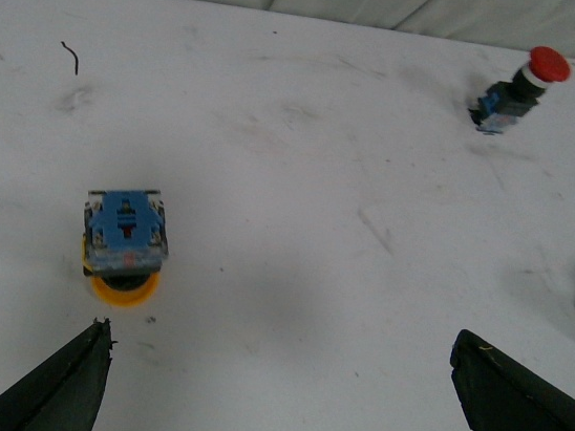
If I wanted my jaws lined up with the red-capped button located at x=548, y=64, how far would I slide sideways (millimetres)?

249 to the right

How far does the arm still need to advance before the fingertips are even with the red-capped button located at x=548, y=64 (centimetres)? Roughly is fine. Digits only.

29

